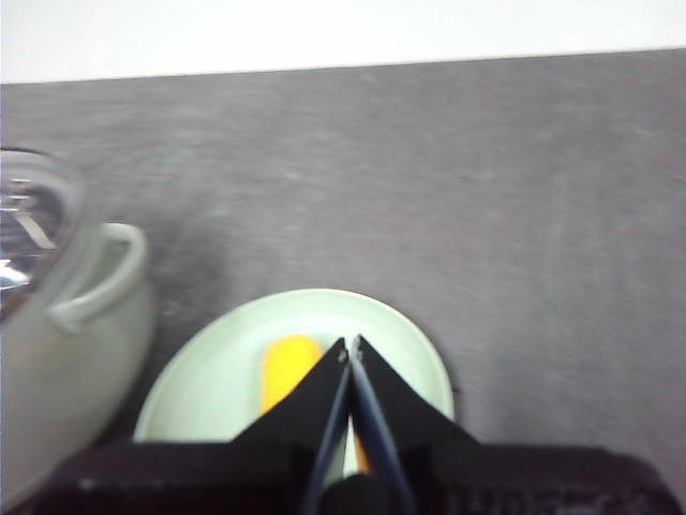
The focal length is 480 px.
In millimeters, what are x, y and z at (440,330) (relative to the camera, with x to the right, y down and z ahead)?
(68, 58, 372)

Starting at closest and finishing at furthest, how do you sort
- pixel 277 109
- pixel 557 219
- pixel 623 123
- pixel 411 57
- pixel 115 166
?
pixel 557 219
pixel 623 123
pixel 115 166
pixel 277 109
pixel 411 57

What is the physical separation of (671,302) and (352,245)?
26.0 centimetres

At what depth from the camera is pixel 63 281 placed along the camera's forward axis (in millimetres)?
276

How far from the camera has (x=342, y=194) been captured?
0.512m

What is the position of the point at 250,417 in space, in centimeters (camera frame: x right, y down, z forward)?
(-7.0, 11.2, 33.4)

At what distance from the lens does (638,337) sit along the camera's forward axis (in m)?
0.346

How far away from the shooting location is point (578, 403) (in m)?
0.318

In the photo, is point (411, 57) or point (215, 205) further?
point (411, 57)

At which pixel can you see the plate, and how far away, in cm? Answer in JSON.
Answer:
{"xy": [205, 387], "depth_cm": 35.1}

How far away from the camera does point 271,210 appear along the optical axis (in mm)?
508

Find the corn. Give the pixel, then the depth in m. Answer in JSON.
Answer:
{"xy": [287, 370], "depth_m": 0.316}

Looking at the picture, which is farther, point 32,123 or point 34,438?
point 32,123

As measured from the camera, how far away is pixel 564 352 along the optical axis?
346mm

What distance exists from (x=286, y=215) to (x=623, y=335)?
0.318 meters

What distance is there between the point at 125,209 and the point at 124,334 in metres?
0.264

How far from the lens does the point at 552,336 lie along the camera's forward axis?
35.6 centimetres

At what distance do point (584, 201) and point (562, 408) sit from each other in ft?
0.718

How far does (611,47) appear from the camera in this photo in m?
0.665
